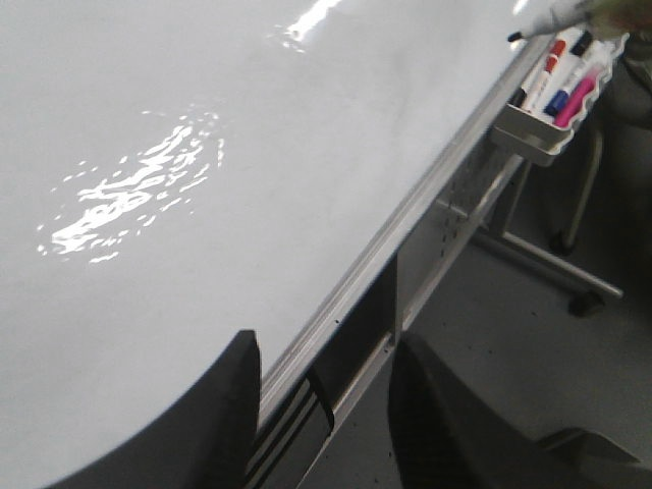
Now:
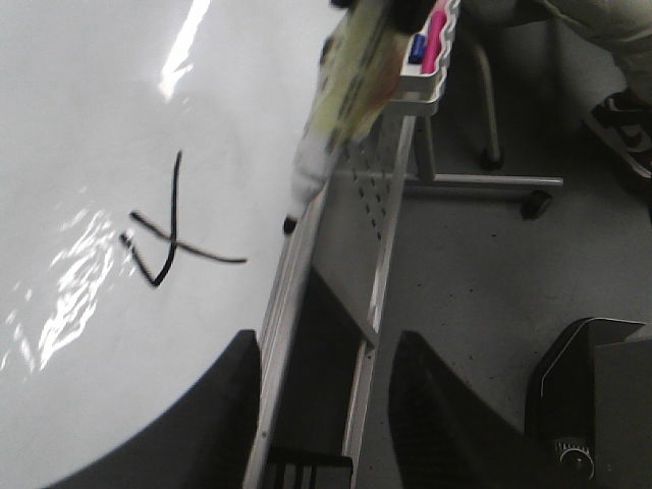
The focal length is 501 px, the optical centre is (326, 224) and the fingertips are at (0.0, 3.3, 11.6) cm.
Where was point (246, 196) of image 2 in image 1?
[393, 144]
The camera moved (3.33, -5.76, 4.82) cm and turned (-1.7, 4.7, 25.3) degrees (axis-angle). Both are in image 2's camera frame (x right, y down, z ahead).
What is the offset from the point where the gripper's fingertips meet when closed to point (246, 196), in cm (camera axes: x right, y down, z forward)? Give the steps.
Match in image 1: (393, 144)
Lens distortion: small
Without the rotation = (393, 144) rotated by (1.7, -4.7, -25.3) degrees = (309, 117)
Parallax in y = 117 - 196 = -79 px
Pixels from centre = 117 - 224 = -107 px
Depth = (focal length * move down - pixels from centre * move ahead) / parallax = (501 * (-5.76) - (-107) * 4.82) / (-79) = (-2885.76 - (-515.74)) / (-79) = -2370.02 / (-79) = 30.0 cm
Right of the camera = (x - centre x) * depth / focal length = (246 - 326) * 30.0 / 501 = -4.8 cm
Down from the camera = (y - centre y) * depth / focal length = (196 - 224) * 30.0 / 501 = -1.7 cm
Offset = (right, down, depth) - fingertips = (-4.8, -1.7, 30.0) - (0.0, 3.3, 11.6) = (-4.8, -5.0, 18.4) cm
Between the fingers? no
